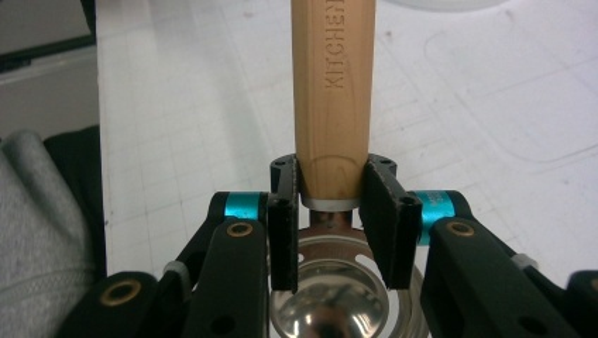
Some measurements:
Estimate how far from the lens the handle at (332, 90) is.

approximately 9.3 cm

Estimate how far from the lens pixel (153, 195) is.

approximately 21.1 cm

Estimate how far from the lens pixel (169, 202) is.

approximately 20.7 cm

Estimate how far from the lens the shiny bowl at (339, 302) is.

approximately 8.5 cm

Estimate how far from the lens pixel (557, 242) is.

approximately 18.1 cm

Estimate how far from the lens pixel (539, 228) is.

approximately 18.6 cm

